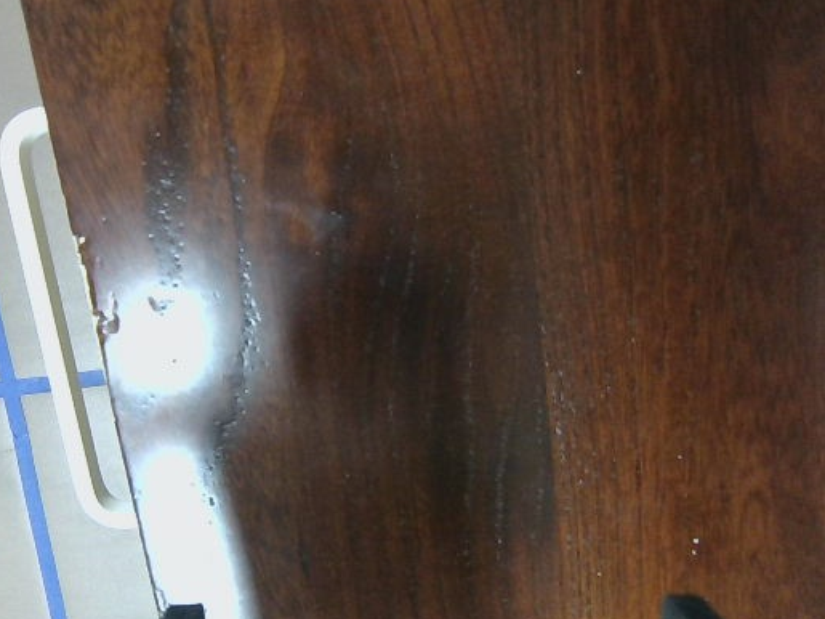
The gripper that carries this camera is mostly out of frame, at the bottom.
(1) Which way is the white curved handle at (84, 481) from the fingertips, left or right, and how far?
Solution: 132 mm to the left
(2) What is the projected distance from the fingertips to the white curved handle along the approach direction?
Solution: 144 mm
